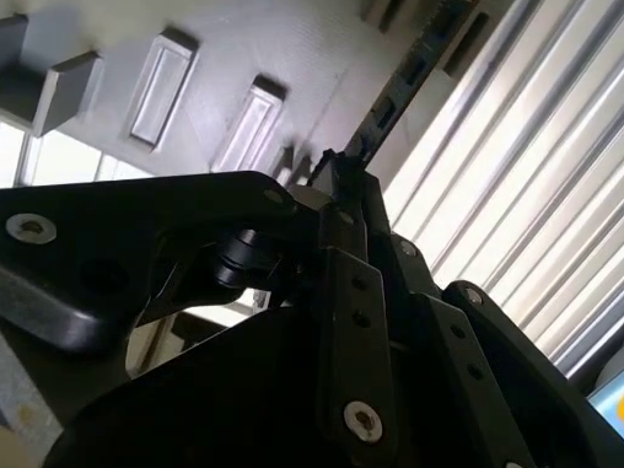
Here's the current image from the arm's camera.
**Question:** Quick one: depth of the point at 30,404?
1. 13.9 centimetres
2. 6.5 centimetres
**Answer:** 2.

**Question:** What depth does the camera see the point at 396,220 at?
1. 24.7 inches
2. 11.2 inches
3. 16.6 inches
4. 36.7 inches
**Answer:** 2.

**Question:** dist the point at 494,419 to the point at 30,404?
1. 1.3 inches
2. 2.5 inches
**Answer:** 2.

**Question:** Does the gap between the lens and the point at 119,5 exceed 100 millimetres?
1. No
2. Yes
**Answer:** 2.

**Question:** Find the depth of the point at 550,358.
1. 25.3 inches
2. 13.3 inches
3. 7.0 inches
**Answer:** 2.

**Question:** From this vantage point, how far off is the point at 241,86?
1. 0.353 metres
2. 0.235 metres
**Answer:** 2.

